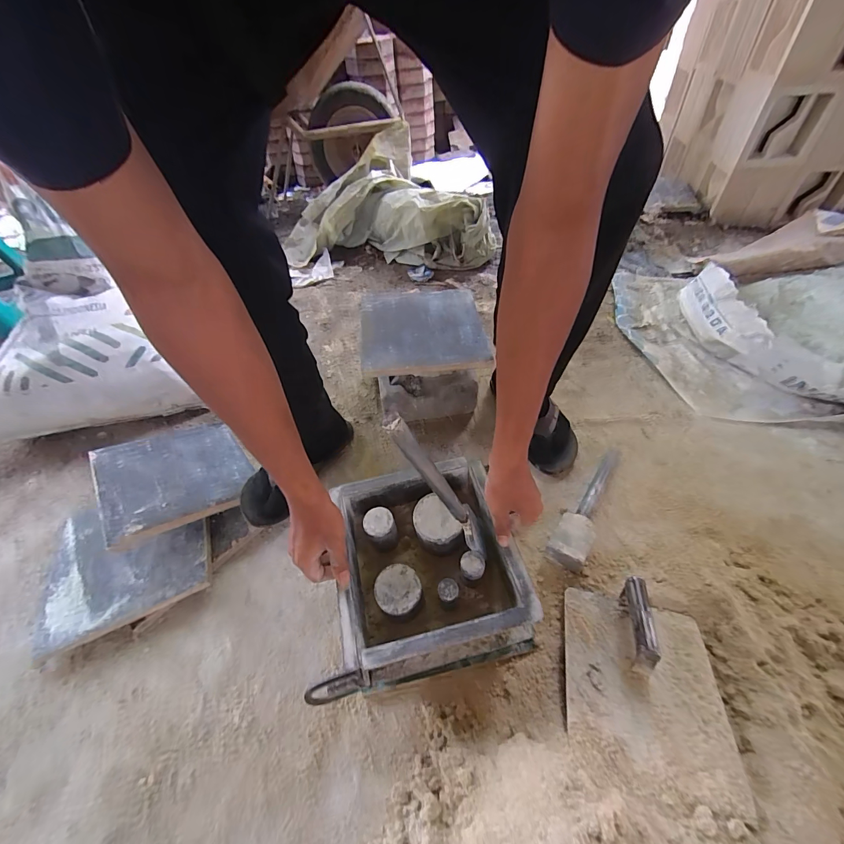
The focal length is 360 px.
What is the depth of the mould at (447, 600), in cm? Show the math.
Opposite edges: (303, 697), (534, 639)
True size ≈ 34.7 cm
Apparent size = √((534 - 303)² + (697 - 639)²) = 238 px
Depth = focal length · true size / apparent size = 360 · 34.7 / 238 = 52.5 cm
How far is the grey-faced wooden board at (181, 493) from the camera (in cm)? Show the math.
Opposite edges: (97, 507), (250, 461)
True size ≈ 31.1 cm
Apparent size = √((250 - 97)² + (507 - 461)²) = 160 px
Depth = focal length · true size / apparent size = 360 · 31.1 / 160 = 70.0 cm
